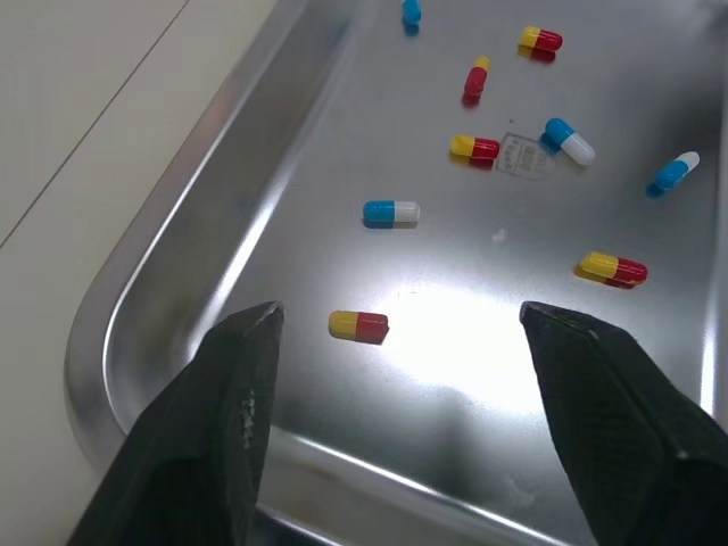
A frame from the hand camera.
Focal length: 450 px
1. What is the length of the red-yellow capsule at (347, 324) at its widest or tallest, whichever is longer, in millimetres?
It measures roughly 18mm.
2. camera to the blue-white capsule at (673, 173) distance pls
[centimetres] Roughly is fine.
The depth is 16cm.
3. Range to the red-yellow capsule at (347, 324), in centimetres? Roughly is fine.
That's 14cm.
